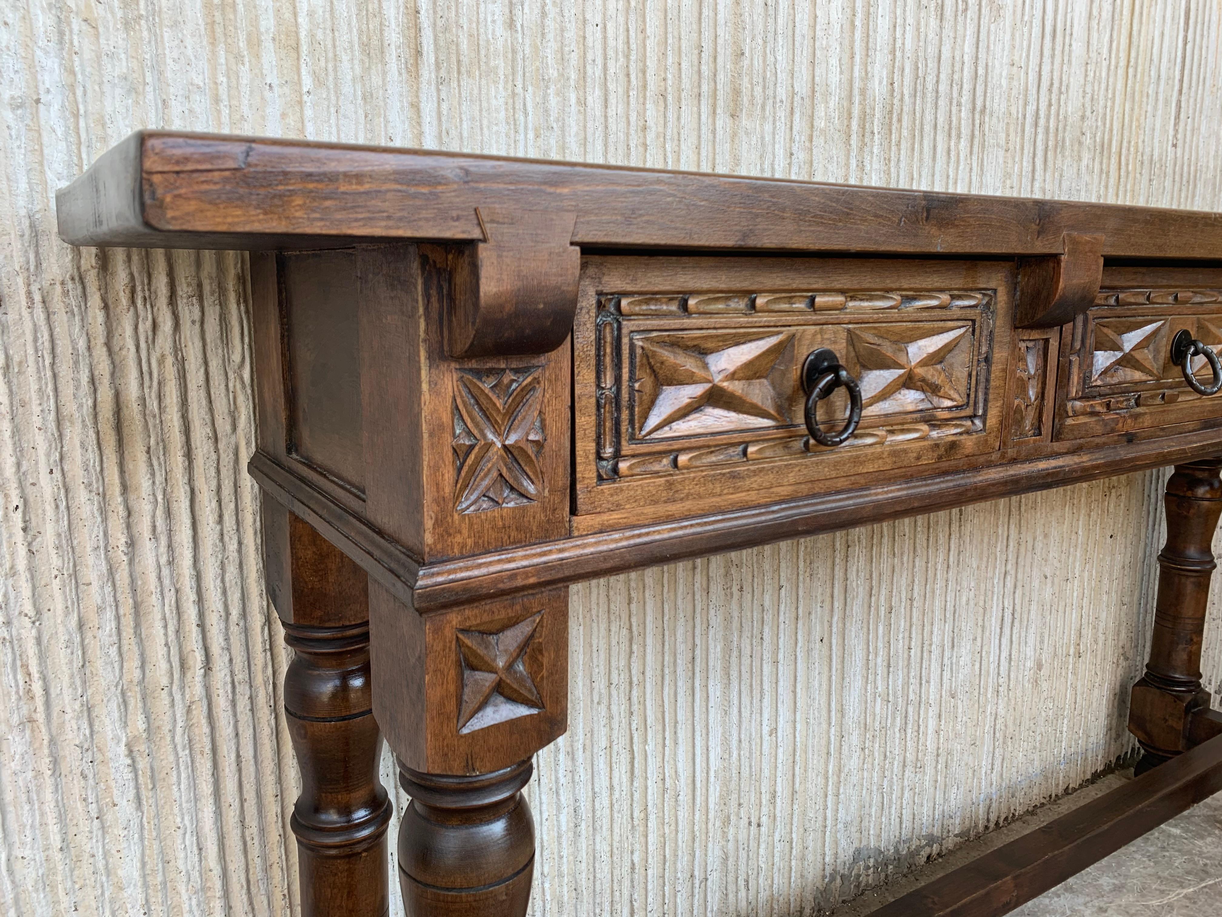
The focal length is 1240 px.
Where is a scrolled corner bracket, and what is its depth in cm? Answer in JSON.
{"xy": [515, 285], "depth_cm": 65.3}
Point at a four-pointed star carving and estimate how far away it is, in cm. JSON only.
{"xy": [711, 387], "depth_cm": 76.9}
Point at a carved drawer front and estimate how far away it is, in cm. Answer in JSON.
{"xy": [743, 371], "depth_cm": 77.8}
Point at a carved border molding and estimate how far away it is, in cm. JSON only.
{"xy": [760, 308], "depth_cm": 78.1}
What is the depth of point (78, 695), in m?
0.977
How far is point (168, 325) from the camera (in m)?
0.979
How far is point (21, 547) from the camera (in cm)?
93.7
